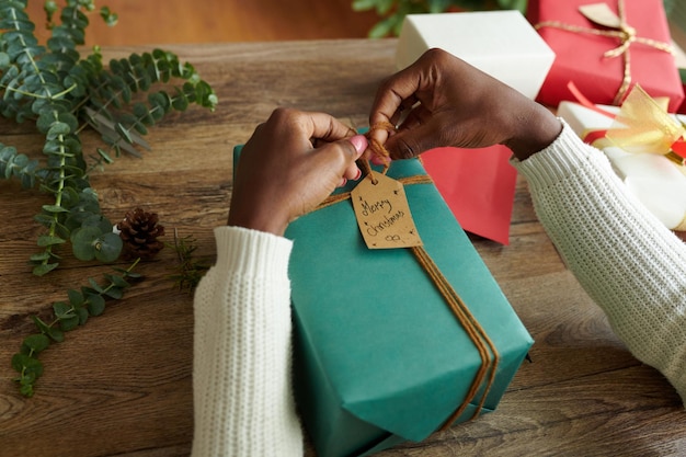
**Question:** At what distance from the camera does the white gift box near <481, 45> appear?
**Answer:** 992 millimetres

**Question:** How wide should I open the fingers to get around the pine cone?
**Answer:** 47 millimetres

